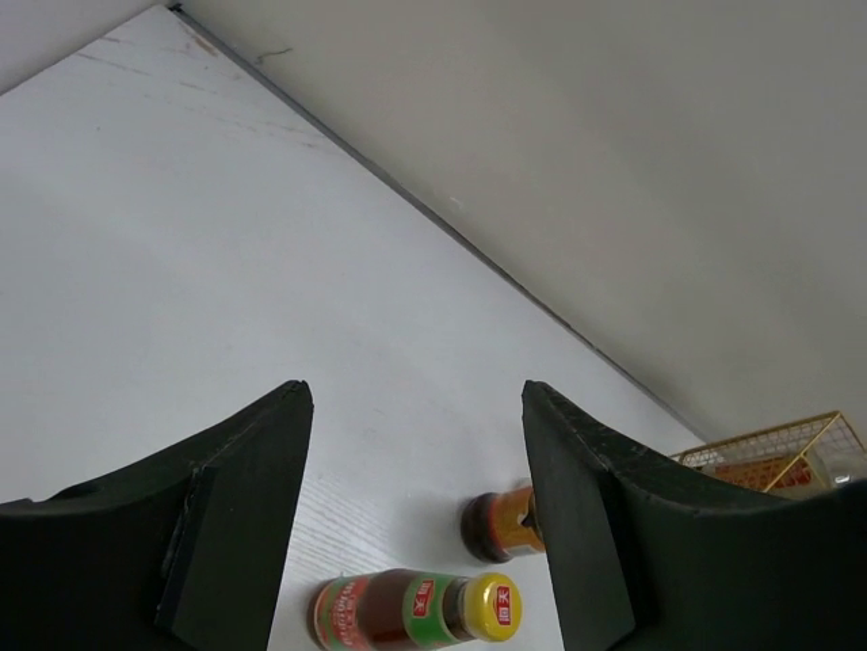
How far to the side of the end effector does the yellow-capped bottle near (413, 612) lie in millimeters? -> left: 8mm
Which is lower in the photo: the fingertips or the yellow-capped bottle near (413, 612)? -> the yellow-capped bottle near (413, 612)
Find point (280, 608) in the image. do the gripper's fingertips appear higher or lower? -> higher
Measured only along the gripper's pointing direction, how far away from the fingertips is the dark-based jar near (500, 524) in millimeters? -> 82mm
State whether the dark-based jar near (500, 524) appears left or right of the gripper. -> right
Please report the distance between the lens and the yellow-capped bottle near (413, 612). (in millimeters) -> 306mm
